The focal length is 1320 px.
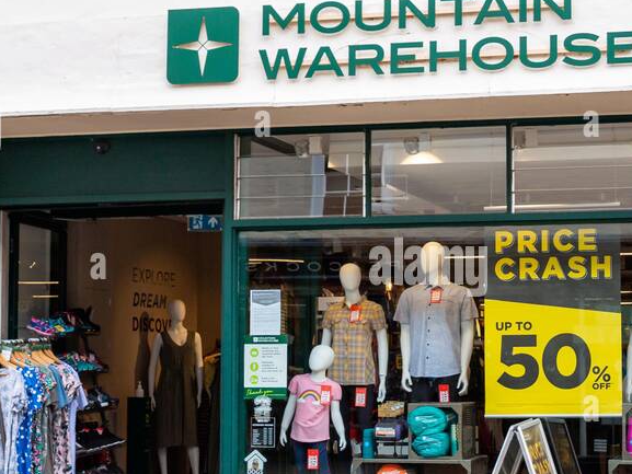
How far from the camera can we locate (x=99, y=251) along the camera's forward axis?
1318cm

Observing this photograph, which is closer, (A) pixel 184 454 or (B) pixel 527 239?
(B) pixel 527 239

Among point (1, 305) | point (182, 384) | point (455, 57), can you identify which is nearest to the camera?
point (455, 57)

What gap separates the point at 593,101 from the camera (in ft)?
30.1

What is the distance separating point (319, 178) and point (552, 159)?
1804 millimetres

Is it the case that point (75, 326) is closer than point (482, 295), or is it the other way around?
point (482, 295)

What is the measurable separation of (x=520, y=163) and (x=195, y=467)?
573 cm

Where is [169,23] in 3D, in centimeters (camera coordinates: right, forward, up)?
(-106, 988, 155)

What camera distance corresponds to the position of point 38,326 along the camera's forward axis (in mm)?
11696

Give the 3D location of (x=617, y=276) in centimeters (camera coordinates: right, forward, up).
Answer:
(219, 949, -28)

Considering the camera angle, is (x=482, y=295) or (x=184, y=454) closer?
(x=482, y=295)

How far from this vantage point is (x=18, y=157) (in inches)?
432

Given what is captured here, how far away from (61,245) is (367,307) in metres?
3.53

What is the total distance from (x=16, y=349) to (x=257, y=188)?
246cm

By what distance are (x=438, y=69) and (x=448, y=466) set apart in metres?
2.96

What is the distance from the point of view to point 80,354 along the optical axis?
12.5 meters

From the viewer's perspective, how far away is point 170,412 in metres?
13.5

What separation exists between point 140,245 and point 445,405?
5.08m

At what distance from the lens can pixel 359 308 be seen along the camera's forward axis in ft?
33.4

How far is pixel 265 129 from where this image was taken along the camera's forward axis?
10209mm

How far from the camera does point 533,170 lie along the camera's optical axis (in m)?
9.70

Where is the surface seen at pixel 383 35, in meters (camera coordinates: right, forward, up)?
(0.49, 9.47, 1.43)

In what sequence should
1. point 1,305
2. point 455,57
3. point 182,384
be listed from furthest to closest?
point 182,384 → point 1,305 → point 455,57
